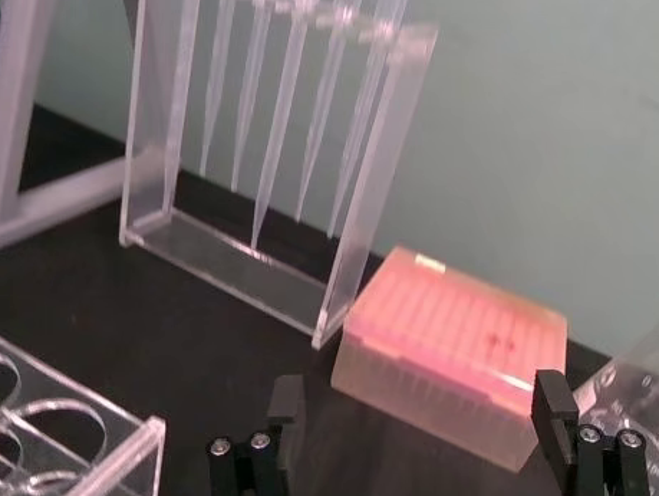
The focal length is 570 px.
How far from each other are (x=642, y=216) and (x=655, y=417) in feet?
1.431

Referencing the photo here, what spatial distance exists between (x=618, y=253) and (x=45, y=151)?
1.998ft

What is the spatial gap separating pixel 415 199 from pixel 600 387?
0.468 meters

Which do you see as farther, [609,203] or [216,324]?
[609,203]

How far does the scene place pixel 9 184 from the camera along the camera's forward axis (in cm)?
34.2

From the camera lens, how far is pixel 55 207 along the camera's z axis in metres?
0.380

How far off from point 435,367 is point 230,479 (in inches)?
6.28

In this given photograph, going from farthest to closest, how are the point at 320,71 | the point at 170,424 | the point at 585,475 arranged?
1. the point at 320,71
2. the point at 170,424
3. the point at 585,475

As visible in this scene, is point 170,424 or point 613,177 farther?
point 613,177

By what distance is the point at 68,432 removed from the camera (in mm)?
263

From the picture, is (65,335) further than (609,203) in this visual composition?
No

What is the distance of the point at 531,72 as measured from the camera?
1.994 feet

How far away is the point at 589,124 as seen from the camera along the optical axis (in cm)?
60.5

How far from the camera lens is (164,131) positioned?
35.4cm

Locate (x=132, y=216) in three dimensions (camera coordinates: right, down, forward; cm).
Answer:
(-12.8, -2.1, 38.0)

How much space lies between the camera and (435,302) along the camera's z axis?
31.3 centimetres

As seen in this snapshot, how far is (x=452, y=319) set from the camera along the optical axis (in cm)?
30.3

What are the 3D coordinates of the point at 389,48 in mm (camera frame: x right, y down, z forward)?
(29, -95, 264)

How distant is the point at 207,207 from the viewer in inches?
17.58

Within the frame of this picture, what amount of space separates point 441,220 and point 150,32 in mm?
489

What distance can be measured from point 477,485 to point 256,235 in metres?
0.190

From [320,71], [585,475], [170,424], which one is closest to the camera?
[585,475]

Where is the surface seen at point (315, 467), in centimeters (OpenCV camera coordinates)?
(-0.6, 10.2, 27.1)
